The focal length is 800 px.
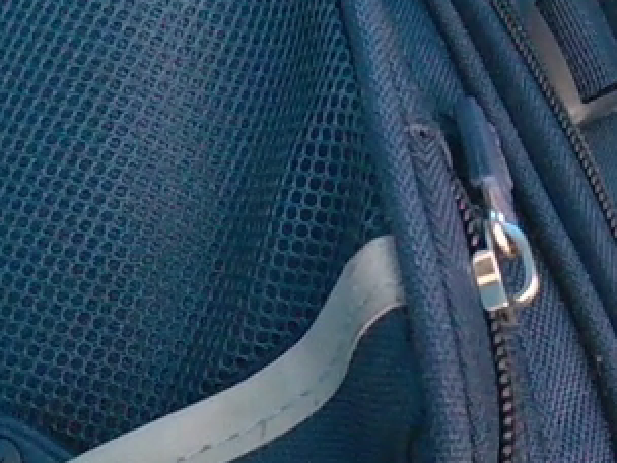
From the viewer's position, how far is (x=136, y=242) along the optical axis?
0.139m

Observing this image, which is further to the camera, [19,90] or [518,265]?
[19,90]

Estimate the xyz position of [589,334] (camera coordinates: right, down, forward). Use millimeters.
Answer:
(40, 15, 110)

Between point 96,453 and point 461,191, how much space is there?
0.071 meters

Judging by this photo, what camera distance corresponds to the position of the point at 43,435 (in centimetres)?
13.5

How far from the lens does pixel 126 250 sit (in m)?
0.139

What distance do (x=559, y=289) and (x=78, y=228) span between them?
8.0 cm

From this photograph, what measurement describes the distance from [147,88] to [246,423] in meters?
0.060

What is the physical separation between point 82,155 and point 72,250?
0.053 ft

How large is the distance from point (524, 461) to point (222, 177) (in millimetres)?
70

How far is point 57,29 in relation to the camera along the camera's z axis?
0.495 feet

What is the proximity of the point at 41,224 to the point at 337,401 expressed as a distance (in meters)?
0.061

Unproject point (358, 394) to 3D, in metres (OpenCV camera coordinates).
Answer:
(0.007, 0.023, 0.112)

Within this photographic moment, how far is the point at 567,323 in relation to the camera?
0.367 feet

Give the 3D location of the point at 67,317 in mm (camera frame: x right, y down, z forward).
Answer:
(-39, 15, 138)

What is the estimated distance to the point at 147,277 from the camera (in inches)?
5.39

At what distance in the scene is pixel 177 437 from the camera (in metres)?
0.126

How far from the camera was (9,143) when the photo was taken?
0.148m

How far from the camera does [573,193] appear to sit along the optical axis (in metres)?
0.118

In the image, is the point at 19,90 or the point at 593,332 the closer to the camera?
the point at 593,332
